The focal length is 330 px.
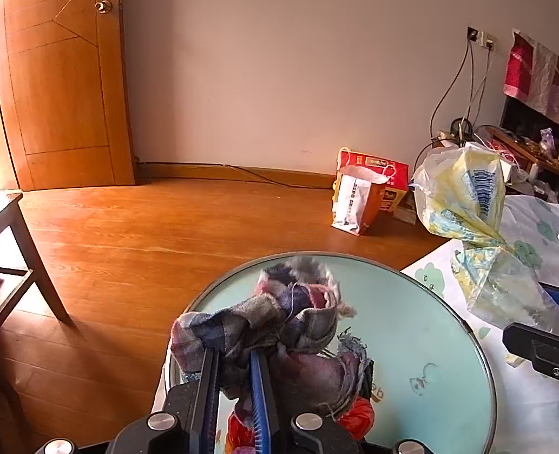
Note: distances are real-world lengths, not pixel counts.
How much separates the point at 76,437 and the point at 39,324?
447 mm

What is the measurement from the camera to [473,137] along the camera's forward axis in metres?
1.498

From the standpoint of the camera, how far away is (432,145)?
168.9 centimetres

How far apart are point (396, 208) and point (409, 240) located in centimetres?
19.7

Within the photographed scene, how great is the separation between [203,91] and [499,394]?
5.470 feet

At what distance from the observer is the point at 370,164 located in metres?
1.536

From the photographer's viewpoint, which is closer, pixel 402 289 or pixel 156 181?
pixel 402 289

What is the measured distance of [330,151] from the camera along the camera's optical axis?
174.0 centimetres

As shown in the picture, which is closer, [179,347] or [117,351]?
[179,347]

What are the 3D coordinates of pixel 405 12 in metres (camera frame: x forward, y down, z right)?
(1.314, -1.072, 0.646)

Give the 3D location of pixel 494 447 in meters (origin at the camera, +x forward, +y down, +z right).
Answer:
(0.167, 0.149, 0.167)

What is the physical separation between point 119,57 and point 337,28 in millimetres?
1021

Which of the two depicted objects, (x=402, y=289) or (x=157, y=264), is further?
(x=157, y=264)

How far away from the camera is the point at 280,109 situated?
5.308 ft

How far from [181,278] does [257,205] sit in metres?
0.595

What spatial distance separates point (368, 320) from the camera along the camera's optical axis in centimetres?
29.8

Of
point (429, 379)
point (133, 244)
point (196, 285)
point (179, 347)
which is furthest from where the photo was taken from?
point (133, 244)

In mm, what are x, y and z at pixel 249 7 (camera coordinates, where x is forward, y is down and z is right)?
(1330, -1048, -100)

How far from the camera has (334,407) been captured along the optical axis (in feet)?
0.360

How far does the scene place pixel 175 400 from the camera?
8.0 centimetres

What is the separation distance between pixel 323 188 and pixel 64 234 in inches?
52.62

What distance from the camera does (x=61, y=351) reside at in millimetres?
786

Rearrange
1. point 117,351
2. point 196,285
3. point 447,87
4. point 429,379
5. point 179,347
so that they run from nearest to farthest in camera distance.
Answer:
point 179,347
point 429,379
point 117,351
point 196,285
point 447,87
